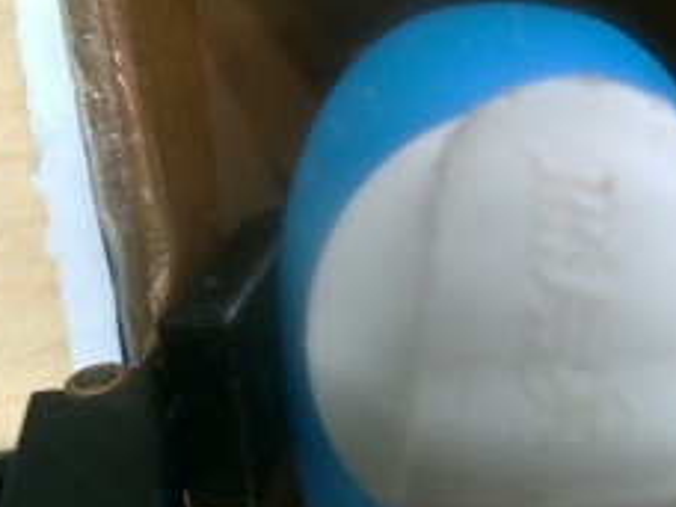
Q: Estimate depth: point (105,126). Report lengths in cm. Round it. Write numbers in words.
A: Eight centimetres
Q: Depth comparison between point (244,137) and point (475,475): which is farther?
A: Point (244,137)
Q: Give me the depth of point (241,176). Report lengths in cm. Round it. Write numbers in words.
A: Eleven centimetres
